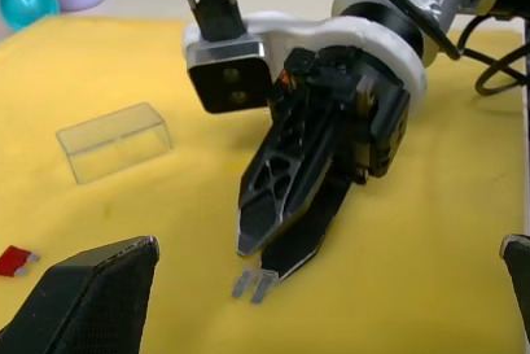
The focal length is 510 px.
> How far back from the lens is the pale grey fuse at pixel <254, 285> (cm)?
about 23.5 centimetres
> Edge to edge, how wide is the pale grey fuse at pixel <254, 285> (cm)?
about 1.7 centimetres
